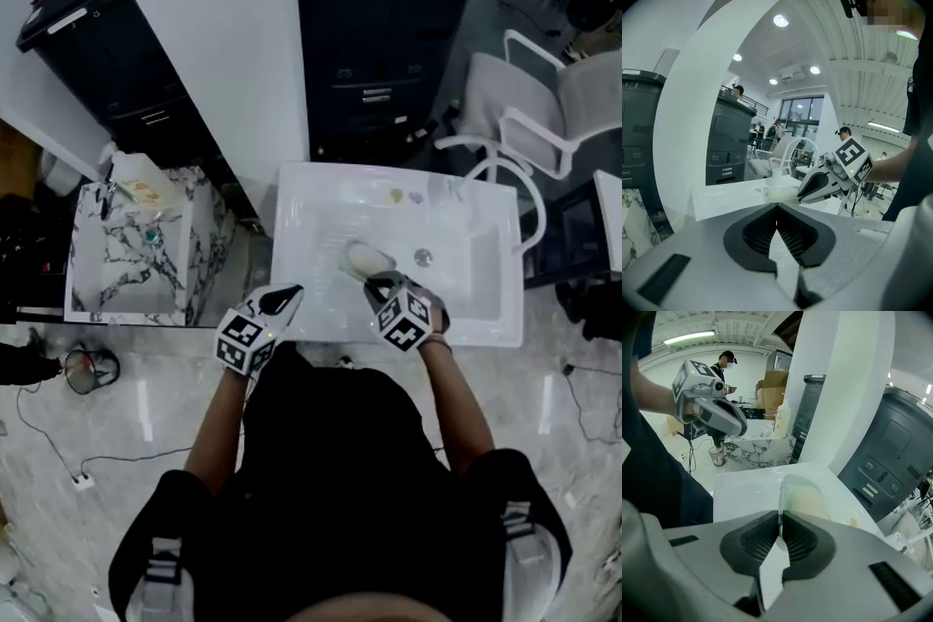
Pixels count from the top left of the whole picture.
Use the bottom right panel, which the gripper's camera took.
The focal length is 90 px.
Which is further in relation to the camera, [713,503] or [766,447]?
[766,447]

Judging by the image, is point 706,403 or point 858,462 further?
point 858,462

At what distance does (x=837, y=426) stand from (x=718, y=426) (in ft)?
1.357

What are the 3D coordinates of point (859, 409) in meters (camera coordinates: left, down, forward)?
(-0.301, -0.211, 0.231)

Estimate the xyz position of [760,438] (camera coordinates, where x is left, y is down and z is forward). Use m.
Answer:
(0.101, -0.160, 0.516)

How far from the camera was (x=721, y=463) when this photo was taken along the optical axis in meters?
1.334

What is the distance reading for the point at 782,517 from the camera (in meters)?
0.105

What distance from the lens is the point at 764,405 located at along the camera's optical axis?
3.676ft

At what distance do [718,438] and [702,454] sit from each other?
1.826 metres

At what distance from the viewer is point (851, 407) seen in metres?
0.247

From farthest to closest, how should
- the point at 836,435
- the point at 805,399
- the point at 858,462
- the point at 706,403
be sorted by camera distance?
the point at 805,399 > the point at 858,462 > the point at 836,435 > the point at 706,403

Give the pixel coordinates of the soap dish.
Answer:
(804, 497)

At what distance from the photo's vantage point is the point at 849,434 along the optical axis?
304mm

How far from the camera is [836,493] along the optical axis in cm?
31.6

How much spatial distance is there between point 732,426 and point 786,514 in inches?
5.75

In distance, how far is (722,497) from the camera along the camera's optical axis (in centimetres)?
24.3

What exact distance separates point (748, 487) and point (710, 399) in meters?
0.251

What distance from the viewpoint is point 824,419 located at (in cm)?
37.6
